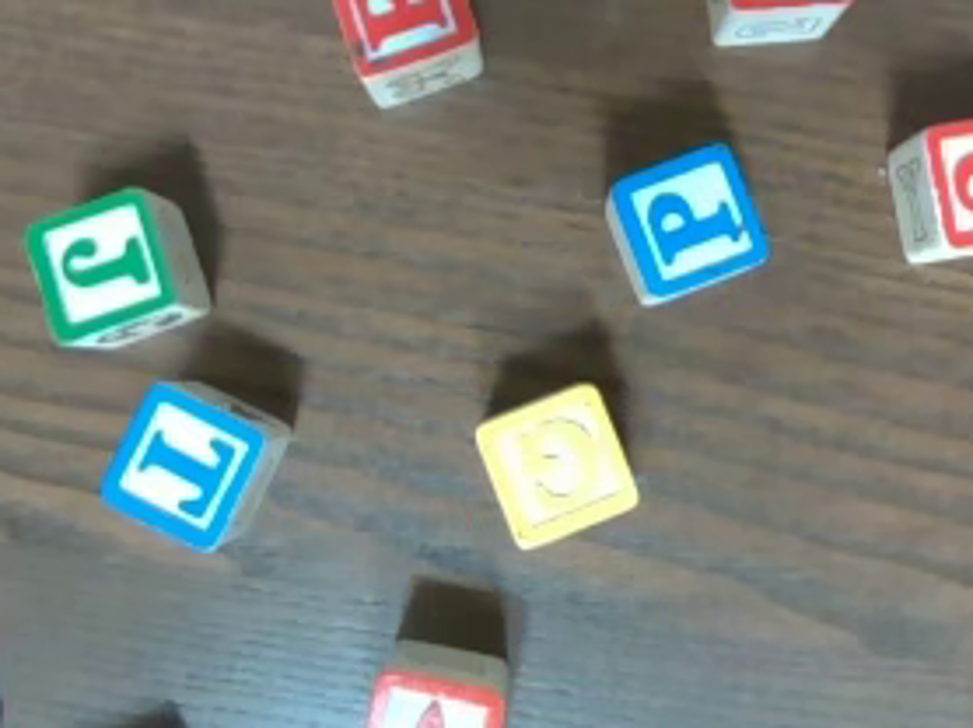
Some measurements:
**Question:** right or left: where does the green-lettered cube at (113, 246) have to go to get to the yellow cube at (547, 442)?
A. right B. left
**Answer:** A

**Question:** Up or down in the image: which way must the yellow cube at (547, 442) move to reach the green-lettered cube at (113, 246)?
A. down B. up
**Answer:** B

**Question:** Is the yellow cube at (547, 442) broader than 4.6 cm?
A. No B. Yes
**Answer:** A

**Question:** Does the green-lettered cube at (113, 246) exceed the width that fits between gripper fingers opened to 8 cm?
A. Yes B. No
**Answer:** B

